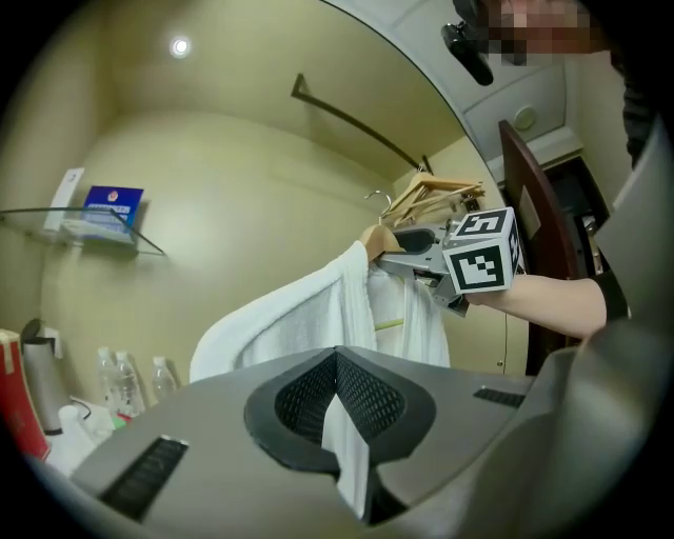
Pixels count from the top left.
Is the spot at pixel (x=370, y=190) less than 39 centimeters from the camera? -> No
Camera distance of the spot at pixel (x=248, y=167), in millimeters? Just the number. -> 507
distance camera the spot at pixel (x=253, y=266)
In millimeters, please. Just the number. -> 458
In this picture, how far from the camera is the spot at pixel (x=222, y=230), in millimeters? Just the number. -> 427
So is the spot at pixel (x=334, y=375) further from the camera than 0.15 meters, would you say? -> No
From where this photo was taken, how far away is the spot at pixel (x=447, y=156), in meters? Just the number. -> 0.667
